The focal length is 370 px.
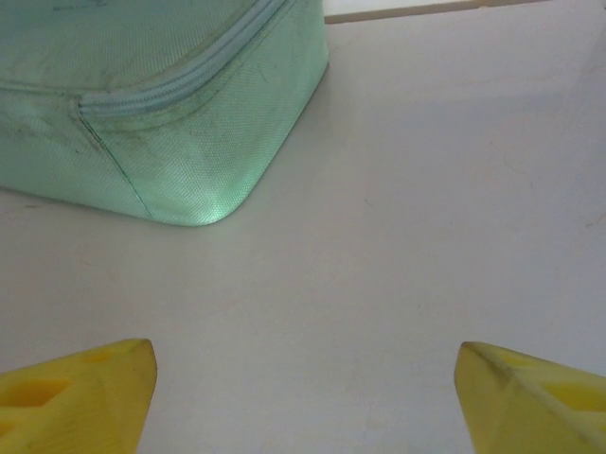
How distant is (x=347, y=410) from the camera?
150 mm

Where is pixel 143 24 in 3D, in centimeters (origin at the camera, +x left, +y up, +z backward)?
(8.4, 10.8, -19.6)

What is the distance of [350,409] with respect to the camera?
15.0 cm

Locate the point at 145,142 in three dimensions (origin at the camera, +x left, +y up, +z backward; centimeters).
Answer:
(7.2, 3.9, -17.0)

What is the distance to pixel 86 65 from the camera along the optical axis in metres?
0.176

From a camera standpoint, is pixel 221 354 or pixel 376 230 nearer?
pixel 221 354

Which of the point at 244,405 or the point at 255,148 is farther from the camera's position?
the point at 255,148

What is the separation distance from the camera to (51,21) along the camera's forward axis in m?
0.220

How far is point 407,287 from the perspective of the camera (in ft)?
0.593

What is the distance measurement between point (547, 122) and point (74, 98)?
0.274m

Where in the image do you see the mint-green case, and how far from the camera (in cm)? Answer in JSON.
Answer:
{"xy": [181, 113], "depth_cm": 16.5}

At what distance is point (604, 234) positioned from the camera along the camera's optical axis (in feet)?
0.608

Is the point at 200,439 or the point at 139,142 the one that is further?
the point at 139,142

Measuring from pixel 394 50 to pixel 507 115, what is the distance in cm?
12.3

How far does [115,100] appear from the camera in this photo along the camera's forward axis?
6.19 inches

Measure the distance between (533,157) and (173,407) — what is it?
0.782 ft

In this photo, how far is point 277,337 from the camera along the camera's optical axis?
0.173 meters

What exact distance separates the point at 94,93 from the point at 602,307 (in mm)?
242
